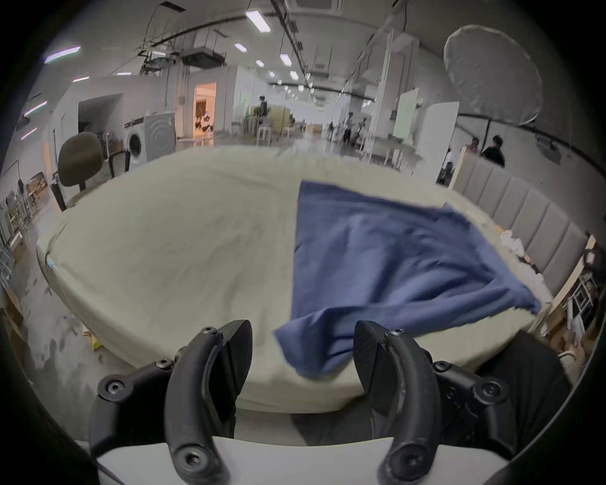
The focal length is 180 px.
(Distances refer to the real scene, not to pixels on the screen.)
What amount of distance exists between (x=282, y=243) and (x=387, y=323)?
0.551 ft

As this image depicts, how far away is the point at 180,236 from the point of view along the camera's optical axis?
226mm

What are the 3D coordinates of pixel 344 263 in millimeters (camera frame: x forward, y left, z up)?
(225, -53, -26)

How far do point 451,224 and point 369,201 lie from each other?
0.962ft

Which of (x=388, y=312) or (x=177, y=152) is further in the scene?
(x=177, y=152)

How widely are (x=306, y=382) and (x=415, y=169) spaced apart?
3986 millimetres

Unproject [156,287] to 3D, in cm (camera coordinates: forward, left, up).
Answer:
(15.3, 16.4, -5.0)

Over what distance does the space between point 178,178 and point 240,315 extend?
45.1cm

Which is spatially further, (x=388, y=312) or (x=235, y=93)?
(x=235, y=93)

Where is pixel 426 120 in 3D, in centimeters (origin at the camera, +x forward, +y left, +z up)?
(255.0, -253.5, 253.9)

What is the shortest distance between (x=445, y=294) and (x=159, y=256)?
1.318ft

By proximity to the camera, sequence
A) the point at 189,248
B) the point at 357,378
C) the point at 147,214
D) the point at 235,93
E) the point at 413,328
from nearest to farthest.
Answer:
the point at 357,378, the point at 413,328, the point at 189,248, the point at 147,214, the point at 235,93

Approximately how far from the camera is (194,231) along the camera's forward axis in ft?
0.790

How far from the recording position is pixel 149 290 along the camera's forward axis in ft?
0.482

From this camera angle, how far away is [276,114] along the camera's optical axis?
5349 millimetres

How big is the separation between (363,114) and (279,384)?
7.780m

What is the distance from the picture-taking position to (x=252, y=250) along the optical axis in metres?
0.230

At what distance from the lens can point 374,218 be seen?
0.350m

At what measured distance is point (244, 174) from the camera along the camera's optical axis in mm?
466

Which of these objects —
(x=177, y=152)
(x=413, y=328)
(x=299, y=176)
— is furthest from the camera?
(x=177, y=152)

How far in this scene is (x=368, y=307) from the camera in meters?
0.163

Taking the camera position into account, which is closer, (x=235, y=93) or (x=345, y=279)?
(x=345, y=279)

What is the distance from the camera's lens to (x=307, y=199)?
0.377m
